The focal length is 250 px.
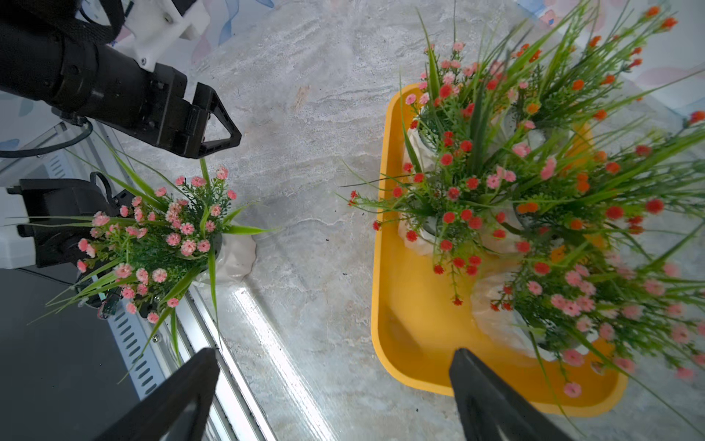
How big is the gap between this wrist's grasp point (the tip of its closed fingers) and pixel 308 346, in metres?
0.272

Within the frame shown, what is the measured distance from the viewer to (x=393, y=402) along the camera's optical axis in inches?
12.45

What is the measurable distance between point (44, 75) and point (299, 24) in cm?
45.9

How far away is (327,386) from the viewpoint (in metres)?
0.326

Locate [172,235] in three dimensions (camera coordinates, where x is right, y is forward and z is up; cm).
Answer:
(-16.4, 24.6, -1.3)

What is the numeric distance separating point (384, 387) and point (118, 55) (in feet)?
1.362

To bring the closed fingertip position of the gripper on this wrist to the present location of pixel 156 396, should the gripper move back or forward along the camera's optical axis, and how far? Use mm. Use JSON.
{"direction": "back", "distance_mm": 26}

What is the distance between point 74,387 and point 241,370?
0.251 m

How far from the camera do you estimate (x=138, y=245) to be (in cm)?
24.4

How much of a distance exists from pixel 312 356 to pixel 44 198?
0.363 meters

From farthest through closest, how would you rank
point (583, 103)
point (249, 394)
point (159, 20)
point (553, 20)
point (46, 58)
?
point (553, 20) > point (249, 394) > point (583, 103) > point (159, 20) > point (46, 58)

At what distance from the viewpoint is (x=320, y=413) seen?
1.045 ft

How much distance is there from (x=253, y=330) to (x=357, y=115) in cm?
36.2

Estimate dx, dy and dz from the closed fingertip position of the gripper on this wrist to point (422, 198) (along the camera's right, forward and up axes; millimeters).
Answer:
(86, 157, 72)

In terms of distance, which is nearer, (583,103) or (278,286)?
(583,103)

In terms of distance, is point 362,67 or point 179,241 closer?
point 179,241

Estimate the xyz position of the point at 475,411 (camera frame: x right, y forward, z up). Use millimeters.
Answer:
(46, 81, -59)

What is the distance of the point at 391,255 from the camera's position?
36.0 cm

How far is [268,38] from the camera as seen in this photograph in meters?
0.495

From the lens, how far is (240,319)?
35.6 cm

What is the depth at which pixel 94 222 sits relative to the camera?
24.1cm

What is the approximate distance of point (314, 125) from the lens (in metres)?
0.433

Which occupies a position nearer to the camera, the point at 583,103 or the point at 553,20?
the point at 583,103

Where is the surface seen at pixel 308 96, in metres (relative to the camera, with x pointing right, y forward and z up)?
(-0.053, 0.451, 0.212)

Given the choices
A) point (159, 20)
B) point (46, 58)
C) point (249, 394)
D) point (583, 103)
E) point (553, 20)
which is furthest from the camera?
point (553, 20)

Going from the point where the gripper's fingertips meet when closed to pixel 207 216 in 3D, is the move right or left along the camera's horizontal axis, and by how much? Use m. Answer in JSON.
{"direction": "left", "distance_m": 0.132}

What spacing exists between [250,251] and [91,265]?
169mm
